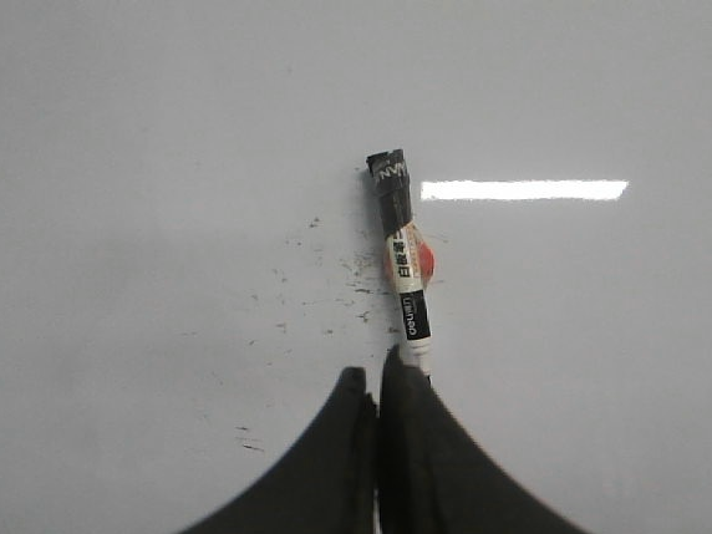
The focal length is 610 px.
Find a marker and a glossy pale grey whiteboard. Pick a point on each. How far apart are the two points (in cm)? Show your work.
Marker: at (410, 255), depth ≈ 34.5 cm
Glossy pale grey whiteboard: at (182, 237), depth ≈ 36.7 cm
Difference across the image ≈ 13.6 cm
Depth difference = 36.7 - 34.5 = 2.2 cm
Straight-line distance = sqrt(difference across the image^2 + depth difference^2) = sqrt(13.6^2 + 2.2^2) = 13.8 cm
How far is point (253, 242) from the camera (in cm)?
36.8
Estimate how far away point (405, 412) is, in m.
0.10
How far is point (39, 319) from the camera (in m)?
0.37
